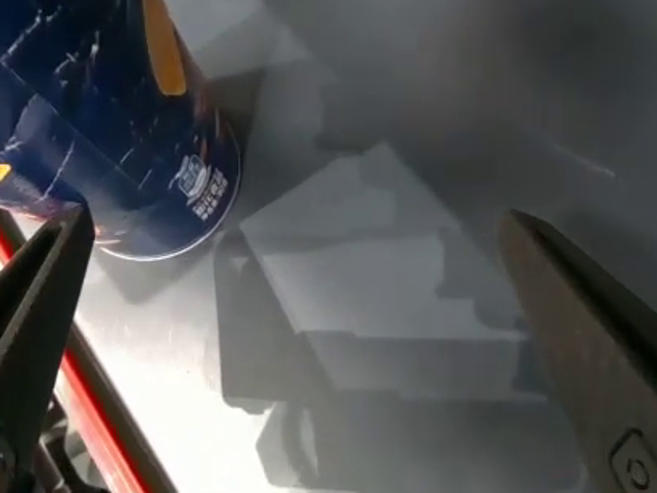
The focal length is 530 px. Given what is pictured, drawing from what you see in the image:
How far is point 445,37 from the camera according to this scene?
21.7cm

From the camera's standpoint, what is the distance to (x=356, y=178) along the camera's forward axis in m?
0.20

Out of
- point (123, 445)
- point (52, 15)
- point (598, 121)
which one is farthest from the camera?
point (598, 121)

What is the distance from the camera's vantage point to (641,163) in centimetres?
20.2

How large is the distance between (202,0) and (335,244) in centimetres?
12.6

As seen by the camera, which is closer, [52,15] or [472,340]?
[52,15]

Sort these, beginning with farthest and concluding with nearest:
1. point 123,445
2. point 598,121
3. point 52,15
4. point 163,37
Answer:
point 598,121, point 123,445, point 163,37, point 52,15

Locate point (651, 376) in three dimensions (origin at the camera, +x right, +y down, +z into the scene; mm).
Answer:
(47, 19, 83)

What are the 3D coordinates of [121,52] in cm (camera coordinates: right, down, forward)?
(-4.4, -4.1, 10.6)

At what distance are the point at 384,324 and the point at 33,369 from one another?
13.0 centimetres

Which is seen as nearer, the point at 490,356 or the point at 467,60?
the point at 490,356

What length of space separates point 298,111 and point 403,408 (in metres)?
0.12

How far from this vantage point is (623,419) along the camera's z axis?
87 millimetres

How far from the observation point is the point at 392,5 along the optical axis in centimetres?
22.1

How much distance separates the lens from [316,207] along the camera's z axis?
203 mm

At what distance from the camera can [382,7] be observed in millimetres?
221

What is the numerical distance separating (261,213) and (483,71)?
0.10m

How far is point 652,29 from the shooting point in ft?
0.70

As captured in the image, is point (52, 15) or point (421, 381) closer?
point (52, 15)

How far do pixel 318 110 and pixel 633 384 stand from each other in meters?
0.16

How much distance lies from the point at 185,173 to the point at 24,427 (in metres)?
0.09

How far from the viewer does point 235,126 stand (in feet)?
0.70

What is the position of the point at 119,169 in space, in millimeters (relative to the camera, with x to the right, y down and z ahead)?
(-51, -19, 122)
